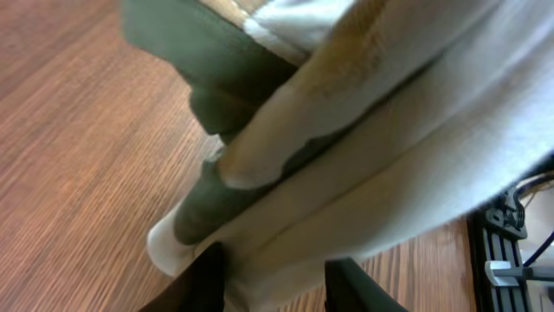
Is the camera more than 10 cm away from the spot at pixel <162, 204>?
yes
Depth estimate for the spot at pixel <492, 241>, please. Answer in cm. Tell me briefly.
It's 32.6 cm away.
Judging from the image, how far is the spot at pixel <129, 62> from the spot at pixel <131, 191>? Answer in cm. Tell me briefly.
The distance is about 13.9 cm.
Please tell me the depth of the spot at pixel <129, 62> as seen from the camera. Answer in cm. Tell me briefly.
28.6 cm.
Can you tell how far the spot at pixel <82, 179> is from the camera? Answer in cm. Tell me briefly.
The camera is 22.4 cm from the spot at pixel <82, 179>.
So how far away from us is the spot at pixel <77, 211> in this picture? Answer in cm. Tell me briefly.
Looks like 21.3 cm.
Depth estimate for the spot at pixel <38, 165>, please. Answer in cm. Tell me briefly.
Close to 21.7 cm.
